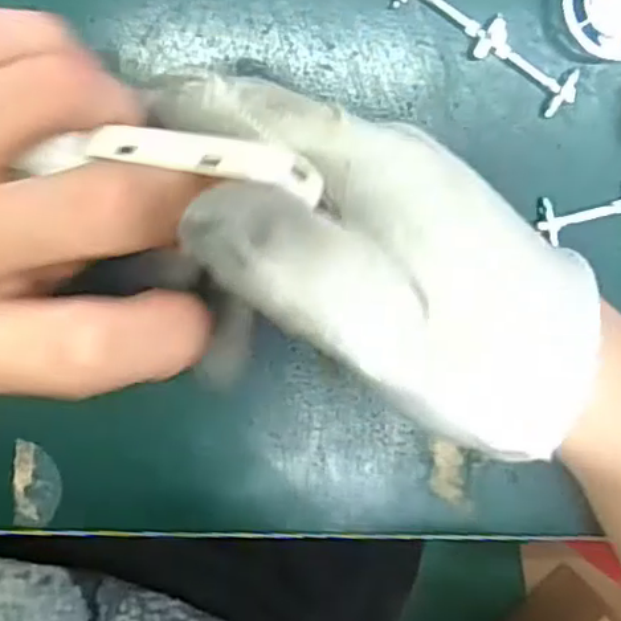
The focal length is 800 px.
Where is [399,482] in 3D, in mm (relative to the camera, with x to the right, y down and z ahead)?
(32, 61, 299)

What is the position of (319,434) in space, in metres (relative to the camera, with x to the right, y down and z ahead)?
(0.003, 0.044, 0.295)

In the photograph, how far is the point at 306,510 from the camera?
0.986 ft

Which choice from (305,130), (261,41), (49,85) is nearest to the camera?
(49,85)

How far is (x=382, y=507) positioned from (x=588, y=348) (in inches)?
4.88

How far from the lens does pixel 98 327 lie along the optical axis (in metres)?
0.155

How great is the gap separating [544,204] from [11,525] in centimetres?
21.5

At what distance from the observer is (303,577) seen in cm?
41.3

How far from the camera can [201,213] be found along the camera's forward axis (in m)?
0.148

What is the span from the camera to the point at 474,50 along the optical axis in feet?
0.860

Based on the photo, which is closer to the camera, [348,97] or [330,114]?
[330,114]

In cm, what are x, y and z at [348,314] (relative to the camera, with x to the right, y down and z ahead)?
(0.8, 0.1, 16.7)

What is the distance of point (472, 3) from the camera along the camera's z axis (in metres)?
0.259

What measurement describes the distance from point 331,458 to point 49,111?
0.556 ft

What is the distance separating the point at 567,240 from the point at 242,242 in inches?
6.58

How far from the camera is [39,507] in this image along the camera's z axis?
284 mm

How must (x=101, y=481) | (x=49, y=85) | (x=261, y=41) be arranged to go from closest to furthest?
1. (x=49, y=85)
2. (x=261, y=41)
3. (x=101, y=481)

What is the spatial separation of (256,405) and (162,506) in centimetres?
5.0

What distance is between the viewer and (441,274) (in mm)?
184

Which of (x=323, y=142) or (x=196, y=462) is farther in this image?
(x=196, y=462)

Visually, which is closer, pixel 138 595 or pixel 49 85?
pixel 49 85

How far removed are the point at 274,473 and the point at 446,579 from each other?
1.014 meters

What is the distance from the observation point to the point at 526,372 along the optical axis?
19.7 cm
